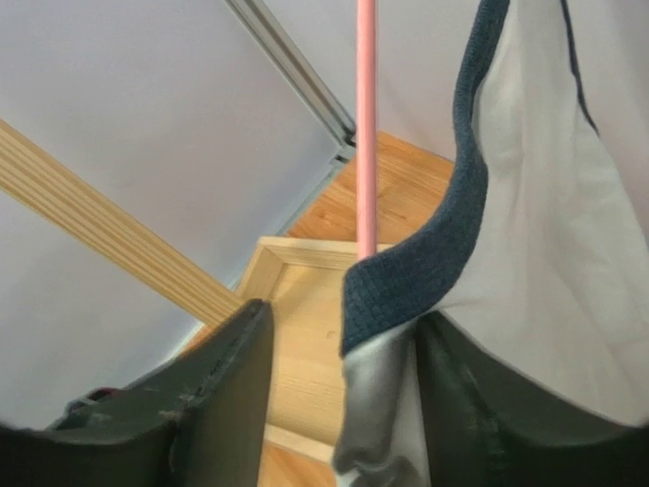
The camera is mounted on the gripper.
- closer to camera (point 257,311 vs point 197,441): point 197,441
- sensor-to-point 552,413 distance: 2.9 inches
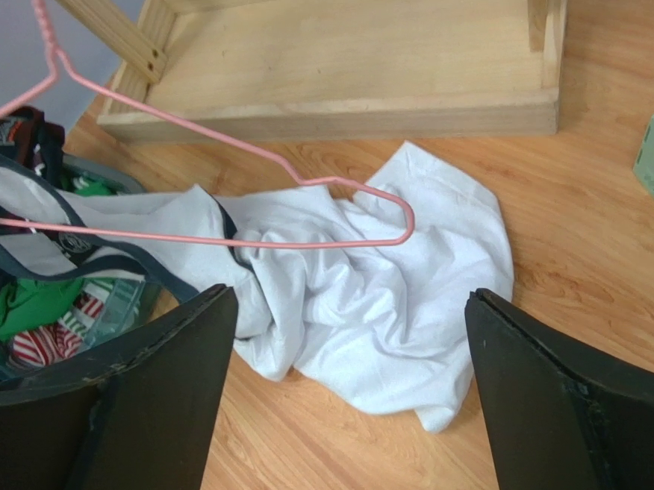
- closer to camera (point 243,412 vs point 484,363): point 484,363
- sensor-to-point 517,221 distance: 17.2 inches
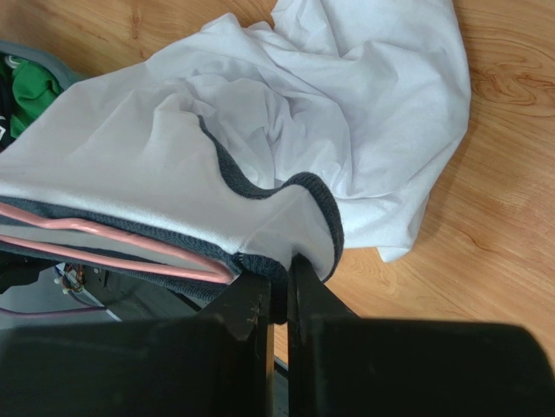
- closer to camera (point 292,275 vs point 447,253): point 292,275
- sensor-to-point 467,76 distance: 10.3 inches
